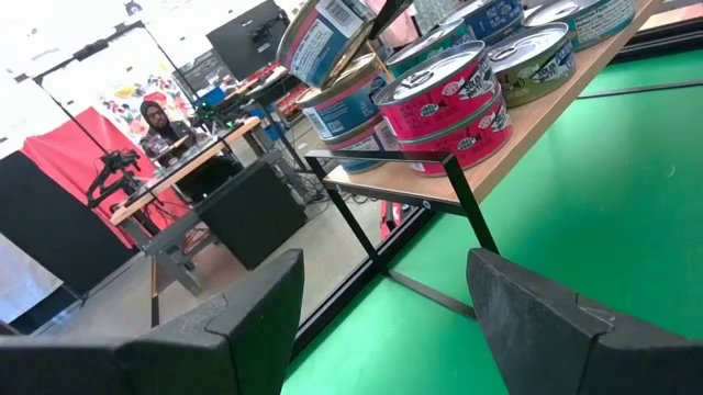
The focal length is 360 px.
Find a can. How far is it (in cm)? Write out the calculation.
Location: (445, 88)
Endpoints: (386, 120), (489, 67)
Apparent size = sqrt((489 - 386)^2 + (120 - 67)^2) = 116 px
Physical size: about 7.4 cm
Depth = focal length * physical size / apparent size = 360 * 7.4 / 116 = 23.0 cm
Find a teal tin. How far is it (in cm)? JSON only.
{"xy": [450, 34], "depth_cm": 31.9}
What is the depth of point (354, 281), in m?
0.44
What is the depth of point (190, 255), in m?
2.94
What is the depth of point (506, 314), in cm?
8.3
